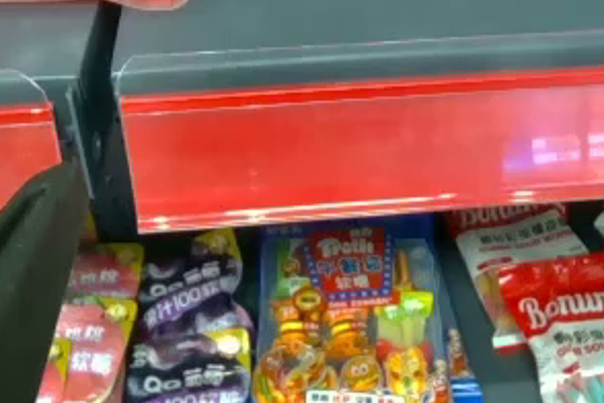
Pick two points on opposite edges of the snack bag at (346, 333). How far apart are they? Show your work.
Physical span ≈ 14.3 cm
Edge pixels: (261, 333), (444, 333)
Apparent span = 444 - 261 = 183 px
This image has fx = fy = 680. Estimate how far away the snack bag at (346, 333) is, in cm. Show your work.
Depth = focal length × physical span / apparent span = 680 × 14.3 / 183 = 53.1 cm
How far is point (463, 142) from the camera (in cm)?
19.7
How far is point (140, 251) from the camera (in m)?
0.616
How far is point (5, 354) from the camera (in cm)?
9.1
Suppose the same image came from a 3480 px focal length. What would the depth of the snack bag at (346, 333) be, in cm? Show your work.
Depth = focal length × physical span / apparent span = 3480 × 14.3 / 183 = 271.9 cm
